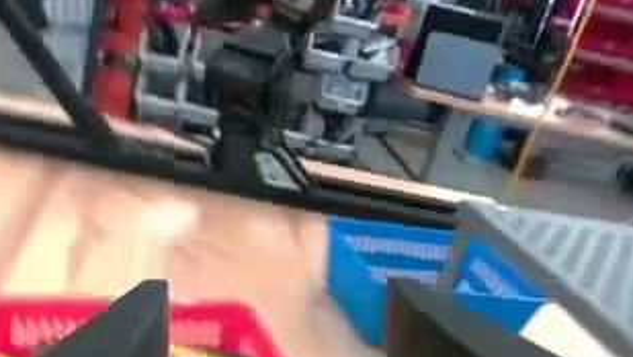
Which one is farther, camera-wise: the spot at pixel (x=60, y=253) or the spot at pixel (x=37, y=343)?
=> The spot at pixel (x=60, y=253)
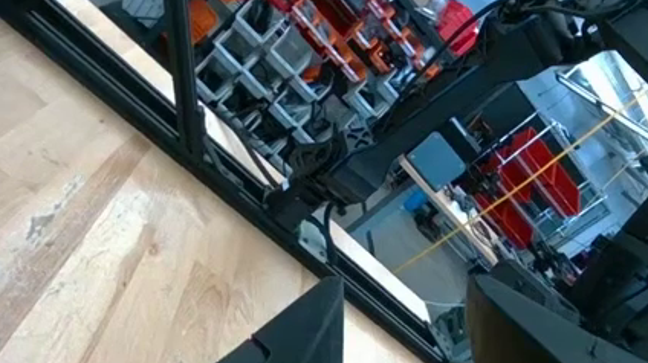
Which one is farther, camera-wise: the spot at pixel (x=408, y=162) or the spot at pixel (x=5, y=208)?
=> The spot at pixel (x=408, y=162)
